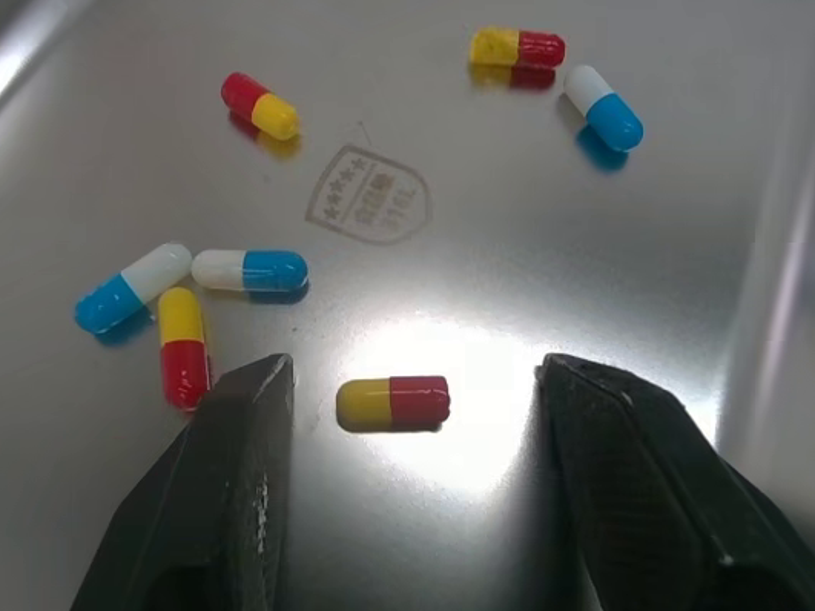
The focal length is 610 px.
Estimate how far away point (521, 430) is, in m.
0.10
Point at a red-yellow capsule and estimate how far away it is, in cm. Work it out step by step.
Location: (382, 404)
Edges: (336, 405), (448, 401)
Size in the image = √((448 − 336)² + (405 − 401)²) = 112 px
Actual size ≈ 1.9 cm
Distance = focal length × actual size ÷ size in the image = 610 × 1.9 ÷ 112 = 10.3 cm
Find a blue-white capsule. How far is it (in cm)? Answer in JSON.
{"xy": [600, 105], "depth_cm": 11.9}
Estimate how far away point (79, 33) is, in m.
0.14
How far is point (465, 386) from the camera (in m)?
0.10
